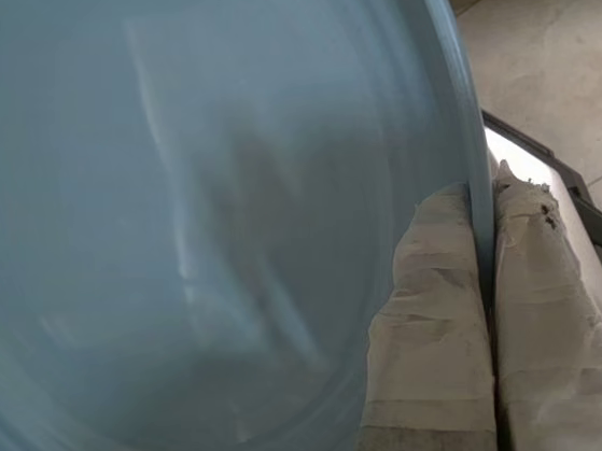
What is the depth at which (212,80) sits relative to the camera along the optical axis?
0.179 meters

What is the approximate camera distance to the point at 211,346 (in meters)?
0.200

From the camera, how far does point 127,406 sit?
0.210 metres

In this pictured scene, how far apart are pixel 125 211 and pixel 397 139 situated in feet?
0.277

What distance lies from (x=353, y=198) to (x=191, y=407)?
81 millimetres

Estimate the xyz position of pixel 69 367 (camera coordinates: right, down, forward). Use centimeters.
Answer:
(-6.5, 4.1, 21.4)

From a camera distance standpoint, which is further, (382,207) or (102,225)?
(102,225)

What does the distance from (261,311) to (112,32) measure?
0.080 meters

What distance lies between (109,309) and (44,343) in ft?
0.074

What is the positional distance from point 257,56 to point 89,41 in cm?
4.8

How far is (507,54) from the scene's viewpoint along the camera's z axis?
3.361 feet

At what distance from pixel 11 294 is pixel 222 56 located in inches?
3.75

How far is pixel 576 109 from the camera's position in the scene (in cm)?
98.8

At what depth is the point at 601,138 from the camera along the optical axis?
0.978 m

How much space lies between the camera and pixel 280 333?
0.620 ft

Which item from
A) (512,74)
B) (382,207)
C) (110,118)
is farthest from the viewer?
(512,74)

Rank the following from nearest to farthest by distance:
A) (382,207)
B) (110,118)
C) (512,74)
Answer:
(382,207)
(110,118)
(512,74)

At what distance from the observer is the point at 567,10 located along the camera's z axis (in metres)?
0.972

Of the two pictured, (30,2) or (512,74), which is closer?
(30,2)

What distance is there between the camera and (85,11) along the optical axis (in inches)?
7.32

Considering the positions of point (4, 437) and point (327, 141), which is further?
point (4, 437)

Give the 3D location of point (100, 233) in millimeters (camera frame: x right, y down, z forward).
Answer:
(-54, 2, 205)

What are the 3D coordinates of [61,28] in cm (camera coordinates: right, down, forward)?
(-5.9, -5.0, 18.9)
